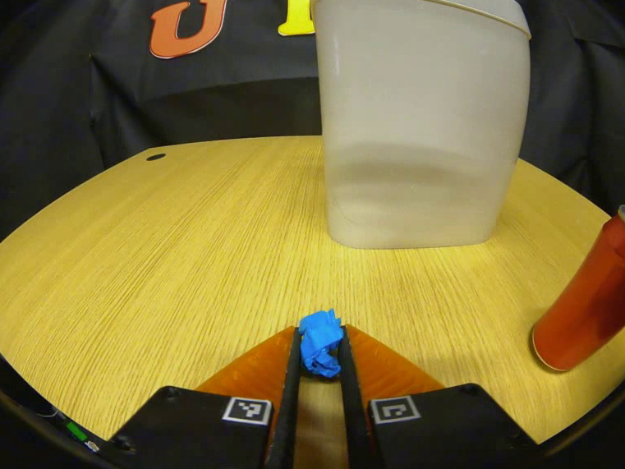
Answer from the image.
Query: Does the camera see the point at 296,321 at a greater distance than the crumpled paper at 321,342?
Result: Yes.
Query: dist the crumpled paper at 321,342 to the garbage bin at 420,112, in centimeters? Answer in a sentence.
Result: From the crumpled paper at 321,342 to the garbage bin at 420,112 it is 16.5 centimeters.
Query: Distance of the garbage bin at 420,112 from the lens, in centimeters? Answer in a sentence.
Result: Measured from the camera, the garbage bin at 420,112 is 14.1 centimeters away.
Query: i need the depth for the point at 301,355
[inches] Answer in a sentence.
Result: Along the camera's viewing axis, the point at 301,355 is 4.7 inches out.
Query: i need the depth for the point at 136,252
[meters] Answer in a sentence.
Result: Seen from the camera, the point at 136,252 lies at a depth of 0.216 meters.
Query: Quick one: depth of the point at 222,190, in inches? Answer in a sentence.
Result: In camera coordinates, the point at 222,190 has a depth of 13.1 inches.
